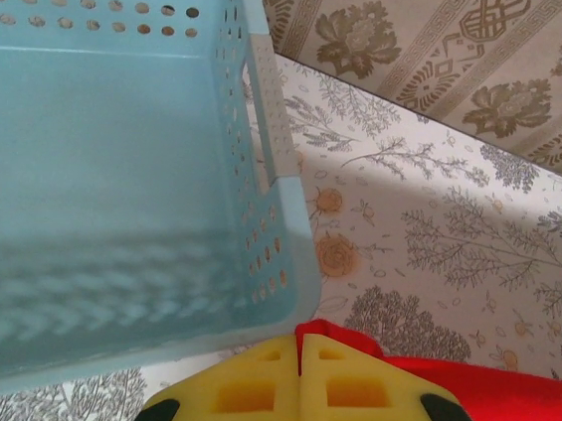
In the actual world, the light blue basket near (269, 172) is how far from the spot at pixel (185, 182)? I need it in cm. Number only. 8.4
distance from camera to the spot at pixel (360, 120)? I need it in cm. Number only. 30.0
Depth of the spot at pixel (28, 181) from the viewer? I need it in cm. Number only. 21.7
What's the camera's distance to the light blue basket near (269, 172)? I need it in cm. Number only. 17.6
Please report the distance between the lens and the spot at pixel (390, 176). I need it in cm. Number only. 28.7
From the camera, how far is the spot at pixel (223, 159)? I need it in cm. Number only. 25.0
What's the z-distance of the spot at pixel (185, 182) from the camera? I need it in cm. Number only. 24.1
